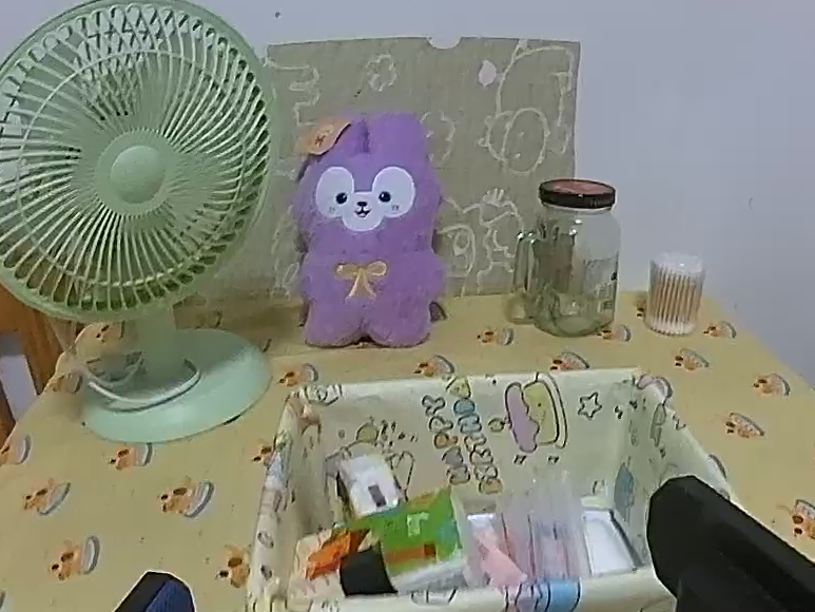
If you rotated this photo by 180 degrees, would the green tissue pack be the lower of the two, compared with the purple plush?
no
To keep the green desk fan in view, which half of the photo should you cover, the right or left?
right
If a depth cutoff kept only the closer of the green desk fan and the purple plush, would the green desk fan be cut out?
no
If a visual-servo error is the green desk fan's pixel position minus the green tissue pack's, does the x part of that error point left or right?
left
